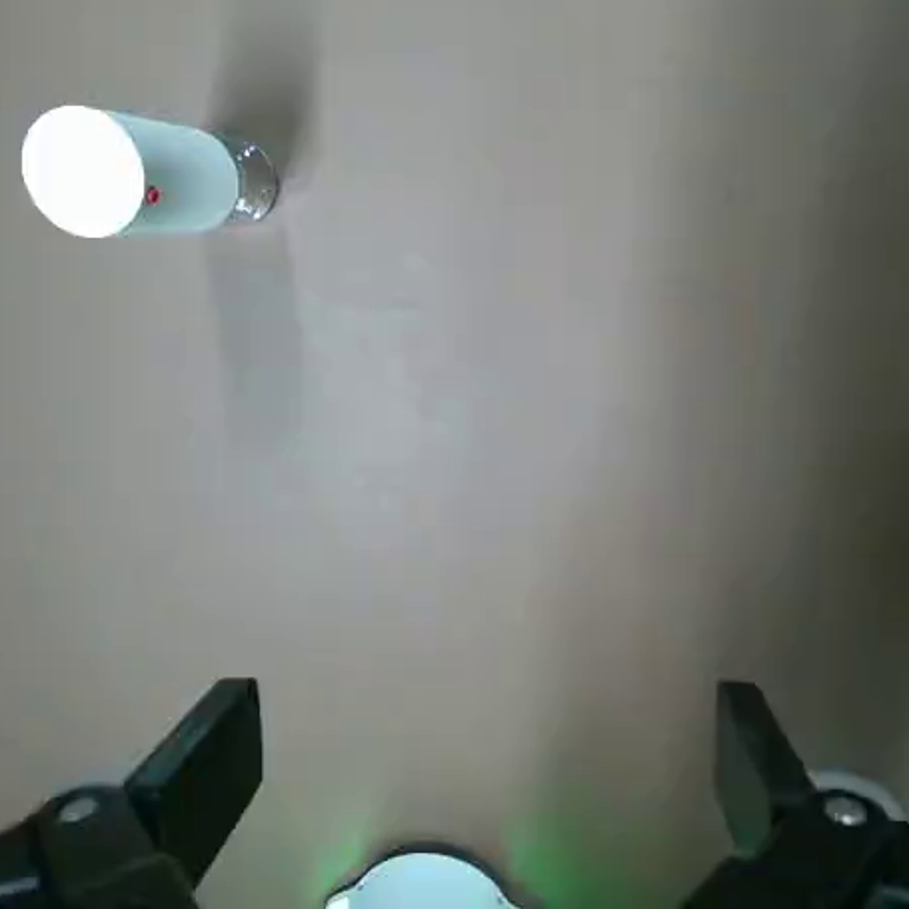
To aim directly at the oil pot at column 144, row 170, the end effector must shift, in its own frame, up.
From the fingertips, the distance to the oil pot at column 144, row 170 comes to 13 inches.
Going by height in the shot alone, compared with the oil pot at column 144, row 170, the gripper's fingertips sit lower.
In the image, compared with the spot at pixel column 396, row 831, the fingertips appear higher.
